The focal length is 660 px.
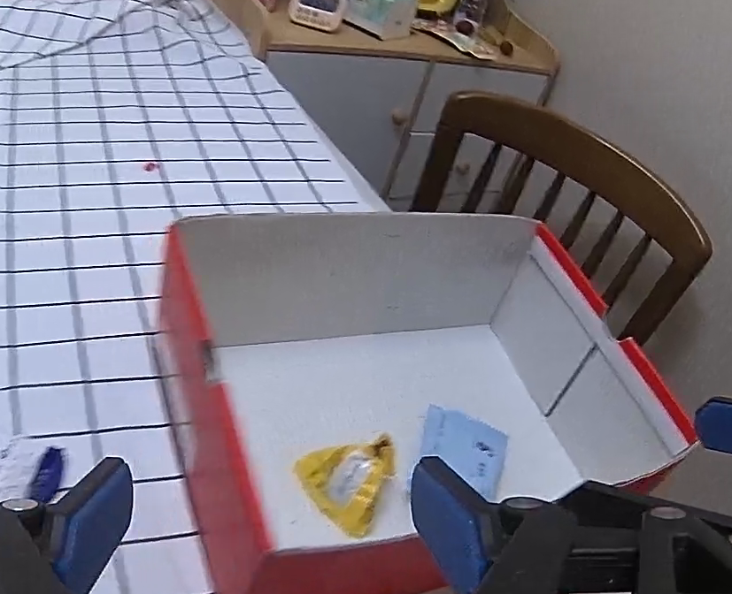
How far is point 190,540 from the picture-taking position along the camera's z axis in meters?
0.336

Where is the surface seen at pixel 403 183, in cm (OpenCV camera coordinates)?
(6.7, -19.8, 114.7)

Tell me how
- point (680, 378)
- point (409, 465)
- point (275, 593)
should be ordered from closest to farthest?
point (275, 593), point (409, 465), point (680, 378)

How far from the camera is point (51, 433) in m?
0.356

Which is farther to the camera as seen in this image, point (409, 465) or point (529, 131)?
point (529, 131)

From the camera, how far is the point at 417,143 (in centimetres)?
109.9

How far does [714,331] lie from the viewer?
0.970m

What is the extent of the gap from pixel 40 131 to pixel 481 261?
17.36 inches

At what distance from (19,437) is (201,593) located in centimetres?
13.6

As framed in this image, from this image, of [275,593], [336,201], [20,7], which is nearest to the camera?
[275,593]

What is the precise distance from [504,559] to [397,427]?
1.187 ft

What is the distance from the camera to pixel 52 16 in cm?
75.4

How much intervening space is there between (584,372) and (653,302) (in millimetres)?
537

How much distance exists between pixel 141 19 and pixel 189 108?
8.57 inches

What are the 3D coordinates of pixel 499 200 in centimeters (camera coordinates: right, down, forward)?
(21.9, -15.6, 105.6)

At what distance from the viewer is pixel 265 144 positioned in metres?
0.678

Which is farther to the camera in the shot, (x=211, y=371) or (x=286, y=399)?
(x=286, y=399)

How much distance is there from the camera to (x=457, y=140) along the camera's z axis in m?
0.971

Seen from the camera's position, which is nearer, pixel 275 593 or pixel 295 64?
pixel 275 593

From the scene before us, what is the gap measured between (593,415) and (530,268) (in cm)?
12.2

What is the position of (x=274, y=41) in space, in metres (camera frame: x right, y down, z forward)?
(-0.117, -0.349, 0.851)

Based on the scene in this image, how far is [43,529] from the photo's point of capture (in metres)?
0.097

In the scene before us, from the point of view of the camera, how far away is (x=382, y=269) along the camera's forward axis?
0.459m
